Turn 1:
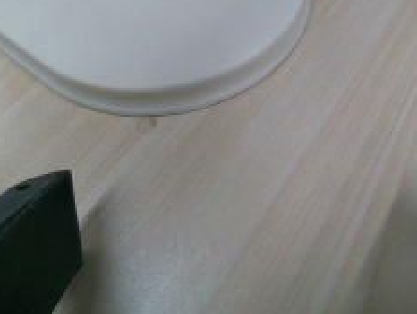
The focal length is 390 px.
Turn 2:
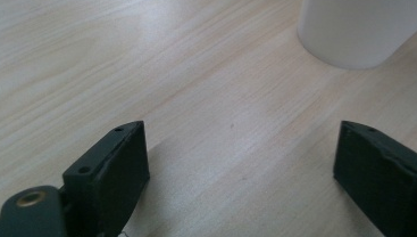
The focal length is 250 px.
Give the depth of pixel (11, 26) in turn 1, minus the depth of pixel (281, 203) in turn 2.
2.7cm
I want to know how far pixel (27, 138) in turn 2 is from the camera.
around 12.0cm
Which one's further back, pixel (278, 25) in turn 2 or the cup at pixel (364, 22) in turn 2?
pixel (278, 25) in turn 2
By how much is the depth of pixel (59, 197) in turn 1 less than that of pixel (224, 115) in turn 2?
4.1cm
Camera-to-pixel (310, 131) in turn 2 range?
around 11.4cm
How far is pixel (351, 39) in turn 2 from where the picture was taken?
around 11.5cm
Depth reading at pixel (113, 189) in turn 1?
around 10.9cm
